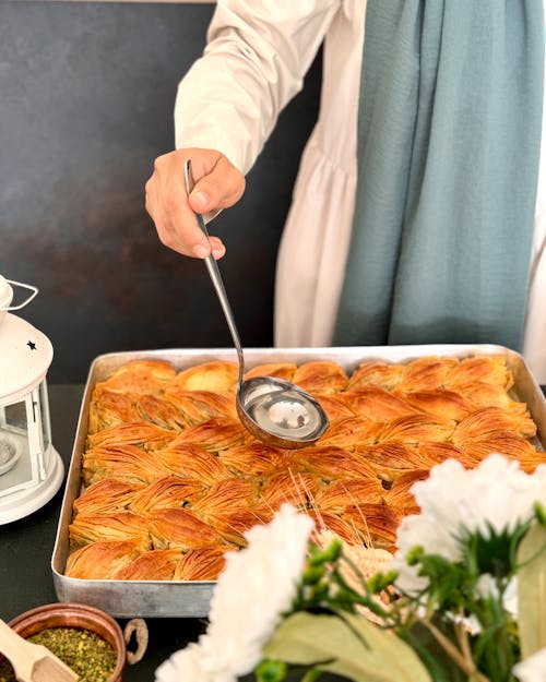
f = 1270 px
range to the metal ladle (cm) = 116.9
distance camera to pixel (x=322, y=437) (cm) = 112.2
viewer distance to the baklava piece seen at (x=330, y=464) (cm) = 108.5
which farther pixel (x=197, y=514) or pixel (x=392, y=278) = pixel (x=392, y=278)
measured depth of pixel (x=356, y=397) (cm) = 117.9
